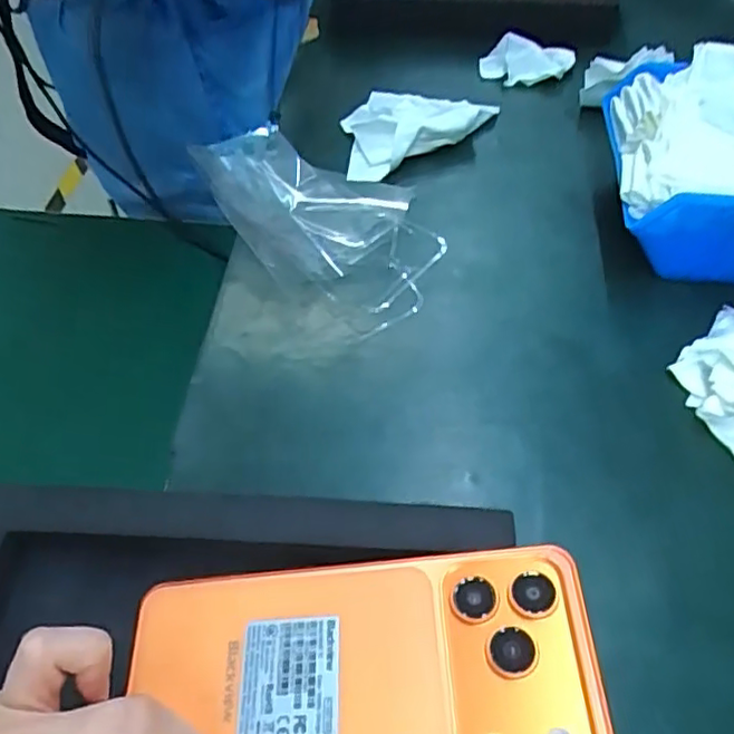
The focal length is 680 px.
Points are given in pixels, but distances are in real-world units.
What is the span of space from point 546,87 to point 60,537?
42.5 cm

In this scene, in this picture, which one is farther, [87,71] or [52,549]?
[87,71]

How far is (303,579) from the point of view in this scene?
0.26 meters

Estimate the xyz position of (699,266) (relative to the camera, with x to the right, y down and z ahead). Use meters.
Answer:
(0.179, -0.054, 0.367)

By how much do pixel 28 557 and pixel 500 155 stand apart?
0.36 meters

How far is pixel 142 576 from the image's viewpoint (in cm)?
26.8

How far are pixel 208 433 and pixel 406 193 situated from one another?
0.20 meters

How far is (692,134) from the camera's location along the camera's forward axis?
350 mm

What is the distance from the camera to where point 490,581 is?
242 mm

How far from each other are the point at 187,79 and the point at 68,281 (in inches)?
9.42

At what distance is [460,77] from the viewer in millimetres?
492

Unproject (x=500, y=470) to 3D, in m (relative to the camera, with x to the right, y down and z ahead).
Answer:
(0.061, 0.047, 0.313)

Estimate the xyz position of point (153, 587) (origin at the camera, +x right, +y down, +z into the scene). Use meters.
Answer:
(-0.083, 0.086, 0.265)

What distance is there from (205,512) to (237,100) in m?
0.52

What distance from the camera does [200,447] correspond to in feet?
1.04

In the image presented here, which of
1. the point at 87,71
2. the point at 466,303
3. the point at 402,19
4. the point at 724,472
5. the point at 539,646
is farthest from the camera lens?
the point at 87,71

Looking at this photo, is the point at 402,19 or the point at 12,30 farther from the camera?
the point at 12,30

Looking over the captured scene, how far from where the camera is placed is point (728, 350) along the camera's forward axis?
32.6 cm

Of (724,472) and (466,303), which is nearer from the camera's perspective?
(724,472)

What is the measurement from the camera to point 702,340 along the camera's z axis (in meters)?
0.34

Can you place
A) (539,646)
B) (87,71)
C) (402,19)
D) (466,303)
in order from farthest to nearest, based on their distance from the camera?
(87,71) → (402,19) → (466,303) → (539,646)

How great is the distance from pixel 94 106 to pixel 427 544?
0.65m

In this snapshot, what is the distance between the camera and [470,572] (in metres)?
0.25
